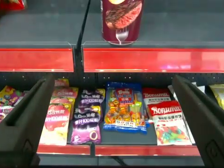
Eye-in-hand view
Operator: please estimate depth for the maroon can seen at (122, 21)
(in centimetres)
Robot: 23.3 centimetres
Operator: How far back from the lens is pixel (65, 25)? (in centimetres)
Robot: 31.1 centimetres
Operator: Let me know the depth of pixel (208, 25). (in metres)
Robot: 0.316 metres
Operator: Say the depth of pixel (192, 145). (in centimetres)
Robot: 57.6 centimetres
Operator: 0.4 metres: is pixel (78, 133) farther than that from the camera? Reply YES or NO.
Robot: YES
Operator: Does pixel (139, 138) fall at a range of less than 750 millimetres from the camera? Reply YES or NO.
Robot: YES
